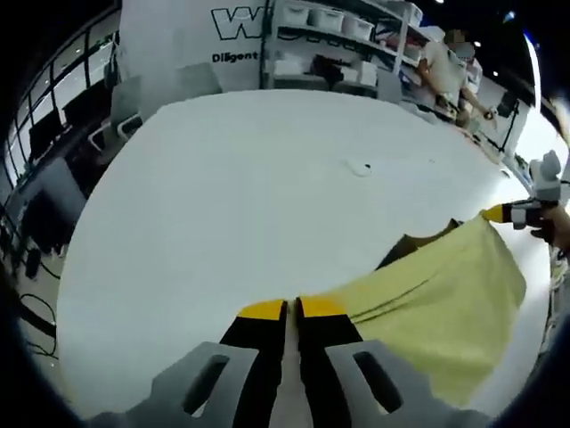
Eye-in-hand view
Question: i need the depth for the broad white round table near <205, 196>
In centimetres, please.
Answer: 20 centimetres.

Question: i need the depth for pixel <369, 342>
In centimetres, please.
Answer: 6 centimetres.

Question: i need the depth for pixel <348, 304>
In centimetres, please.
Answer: 12 centimetres.

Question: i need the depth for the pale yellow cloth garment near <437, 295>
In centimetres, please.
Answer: 12 centimetres.

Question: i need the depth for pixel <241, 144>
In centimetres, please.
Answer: 29 centimetres.

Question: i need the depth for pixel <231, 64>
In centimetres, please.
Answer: 160 centimetres.

